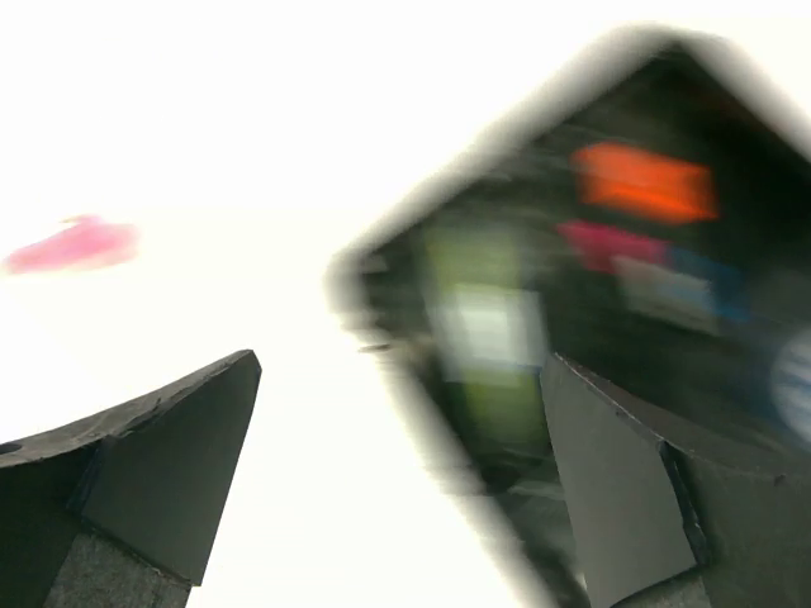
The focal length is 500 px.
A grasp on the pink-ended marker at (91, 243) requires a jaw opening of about 4.1 cm.
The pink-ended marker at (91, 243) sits 37.9 cm from the camera.
